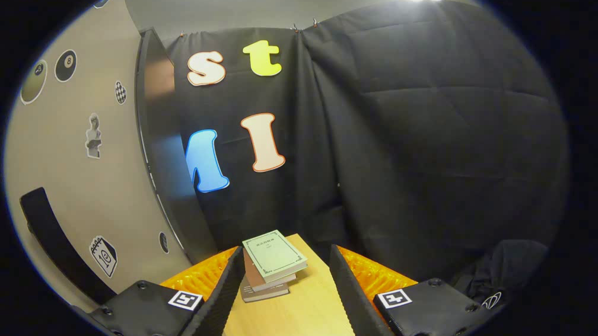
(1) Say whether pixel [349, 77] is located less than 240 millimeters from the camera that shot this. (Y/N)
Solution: N
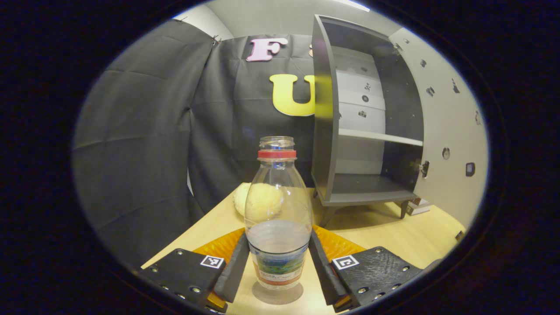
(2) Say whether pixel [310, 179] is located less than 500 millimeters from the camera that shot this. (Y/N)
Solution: N
